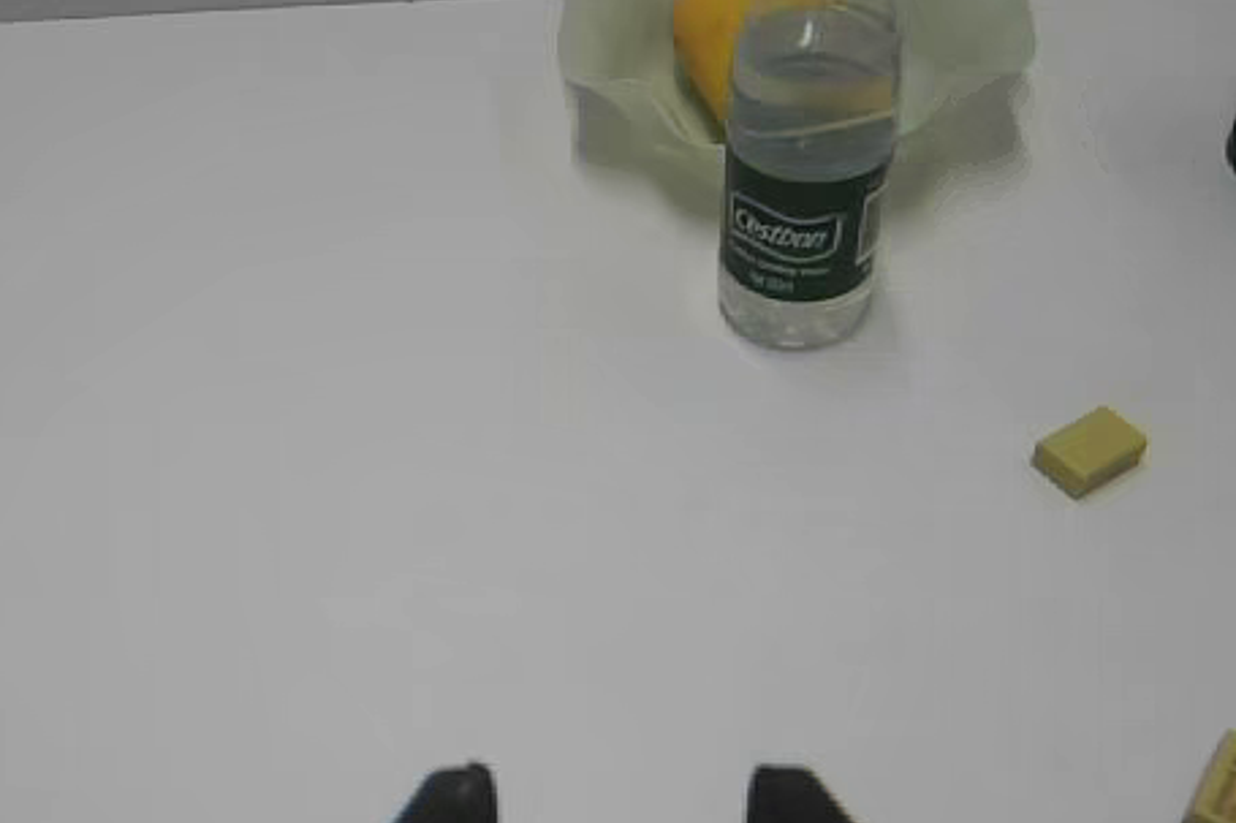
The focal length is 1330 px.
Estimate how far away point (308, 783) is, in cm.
38.7
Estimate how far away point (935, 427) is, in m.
0.476
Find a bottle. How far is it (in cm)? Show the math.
Location: (819, 44)
Endpoints: (728, 119), (896, 129)
Apparent size = √((896 - 728)² + (129 - 119)²) = 168 px
Actual size ≈ 5.6 cm
Depth = focal length × actual size / apparent size = 1330 × 5.6 / 168 = 44.3 cm
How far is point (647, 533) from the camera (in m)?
0.447
